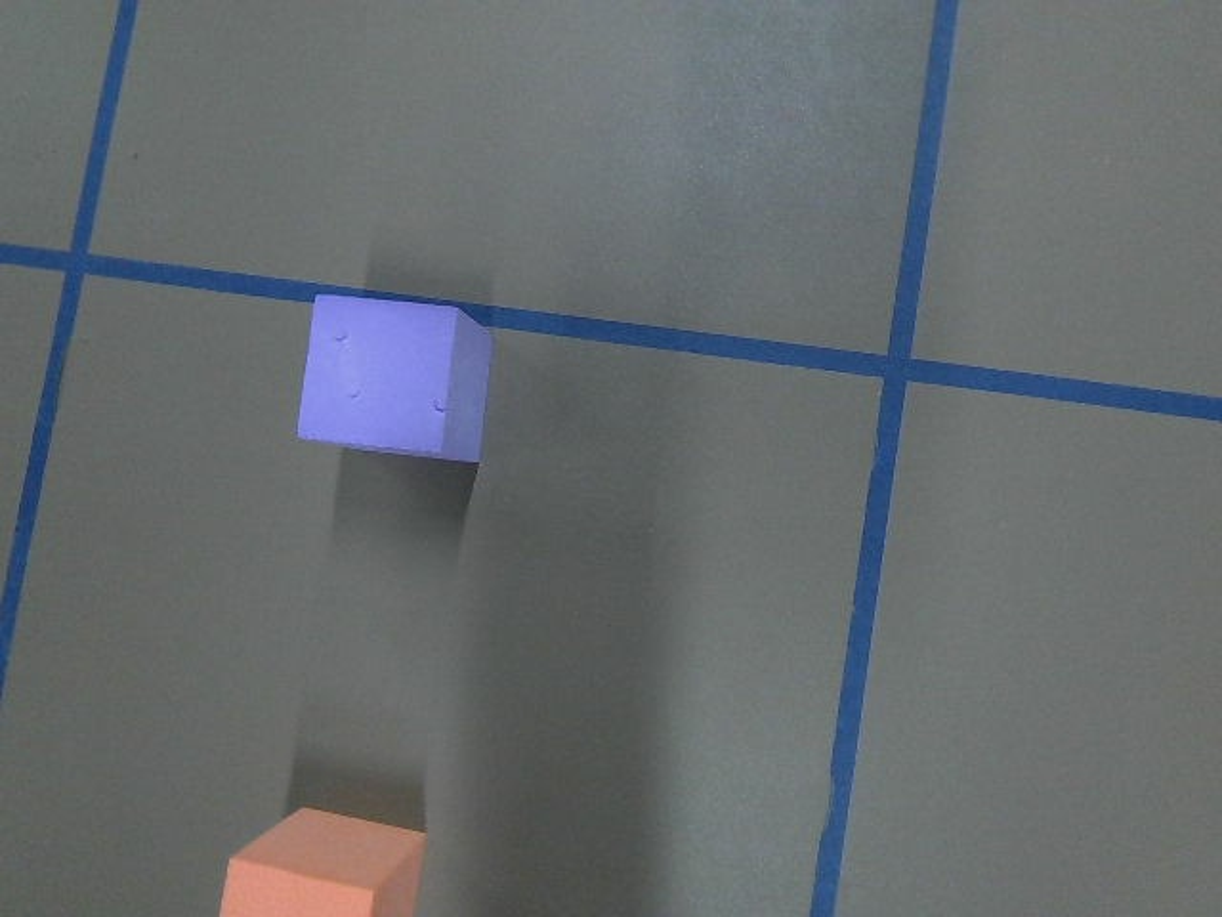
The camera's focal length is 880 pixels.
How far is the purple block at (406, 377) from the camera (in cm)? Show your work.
Real size ≈ 7.8 cm
Endpoints: (307, 365), (485, 387)
Apparent size = √((485 - 307)² + (387 - 365)²) = 179 px
Depth = focal length · real size / apparent size = 880 · 7.8 / 179 = 38.3 cm
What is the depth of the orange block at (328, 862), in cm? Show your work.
Real size ≈ 8.0 cm
Endpoints: (230, 862), (421, 862)
Apparent size = 421 - 230 = 191 px
Depth = focal length · real size / apparent size = 880 · 8.0 / 191 = 36.9 cm
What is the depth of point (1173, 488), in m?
0.378
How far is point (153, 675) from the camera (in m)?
0.420
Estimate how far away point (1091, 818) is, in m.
0.372
